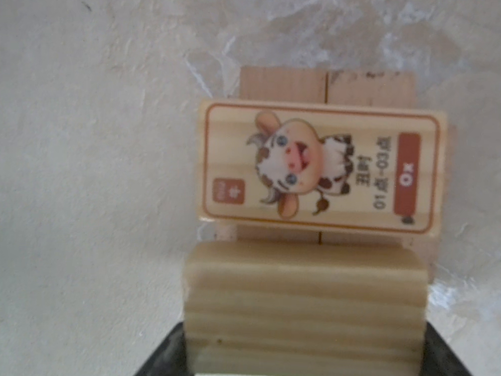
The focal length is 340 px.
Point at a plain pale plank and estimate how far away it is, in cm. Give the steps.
Pixel: (289, 309)
Endpoints: (184, 306), (424, 316)
Span in pixels = sqrt((424 - 184)**2 + (316 - 306)**2) = 240 px
Actual span ~ 5.7 cm
Distance = focal length * actual span / span in pixels = 340 * 5.7 / 240 = 8.1 cm
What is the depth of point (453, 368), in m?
0.07
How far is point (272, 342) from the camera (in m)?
0.08
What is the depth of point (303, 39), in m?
0.12
